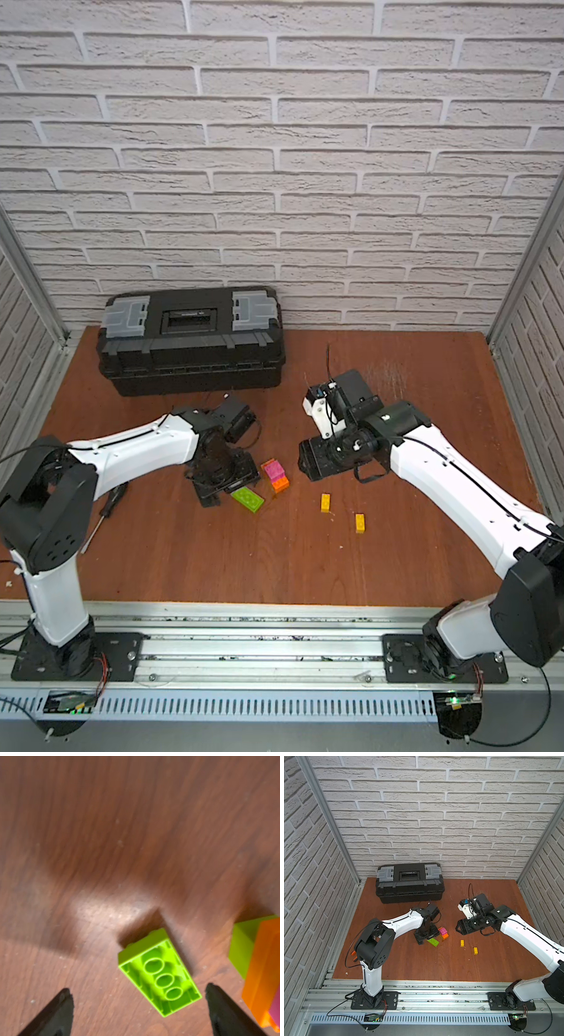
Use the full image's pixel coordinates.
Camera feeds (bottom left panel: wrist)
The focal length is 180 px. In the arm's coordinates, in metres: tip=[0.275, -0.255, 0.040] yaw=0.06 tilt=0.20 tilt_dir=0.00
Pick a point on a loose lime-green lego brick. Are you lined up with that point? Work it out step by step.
Loose lime-green lego brick: pixel (159, 972)
Going straight down, the gripper lands at: (137, 965)
Offset right in the image ≈ 0.015 m
Offset up in the image ≈ -0.011 m
Image right, in the arm's axes = (cos(yaw), sin(yaw)) = (cos(0.06), sin(0.06)) = (0.998, 0.060)
Image up, in the arm's axes = (-sin(yaw), cos(yaw)) = (-0.060, 0.998)
Move = offset right × image right + offset up × image up = 0.015 × (0.998, 0.060) + (-0.011) × (-0.060, 0.998) = (0.016, -0.010) m
New position = tip + move = (0.275, -0.255) + (0.016, -0.010) = (0.291, -0.265) m
Distance to move = √(0.016² + (-0.010)²) = 0.019 m
Lined up (within 0.02 m)? 0.019 < 0.02, so yes
